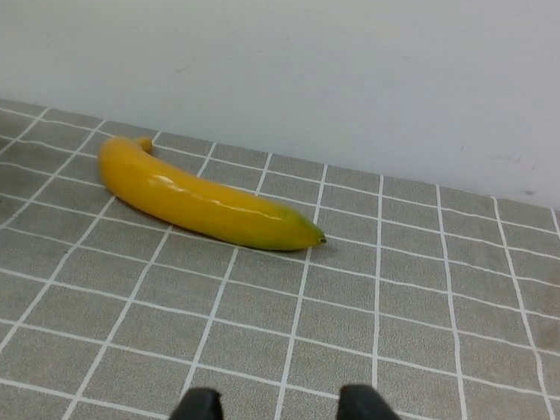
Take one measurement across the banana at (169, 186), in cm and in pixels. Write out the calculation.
Physical size ≈ 16.7 cm
Opposite edges: (99, 153), (299, 249)
Size in the image = √((299 - 99)² + (249 - 153)²) = 222 px
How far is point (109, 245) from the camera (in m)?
0.454
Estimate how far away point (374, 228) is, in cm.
51.8
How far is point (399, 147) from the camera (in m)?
0.592
